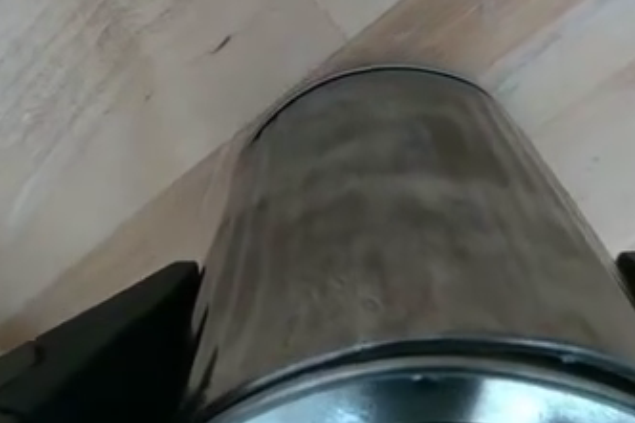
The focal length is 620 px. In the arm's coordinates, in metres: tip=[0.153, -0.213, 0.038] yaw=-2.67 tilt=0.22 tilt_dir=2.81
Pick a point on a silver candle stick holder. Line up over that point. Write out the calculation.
Silver candle stick holder: at (410, 242)
Spot straight below the gripper: (359, 160)
Error right in the image ≈ -0.004 m
Error up in the image ≈ 0.022 m, after correcting for the viewing angle (in raw pixels, the point is below the landing spot)
Image right, in the arm's axes = (cos(yaw), sin(yaw)) = (cos(-2.67), sin(-2.67)) = (-0.891, -0.454)
Image up, in the arm's axes = (-sin(yaw), cos(yaw)) = (0.454, -0.891)
Move = error right · image right + error up · image up = -0.004 · (-0.891, -0.454) + 0.022 · (0.454, -0.891) = (0.014, -0.018) m
Target = tip + move = (0.153, -0.213) + (0.014, -0.018) = (0.167, -0.231) m
Distance to move = √(0.014² + (-0.018)²) = 0.023 m
Already lined up (within 0.02 m)? 0.023 ≥ 0.02, so no
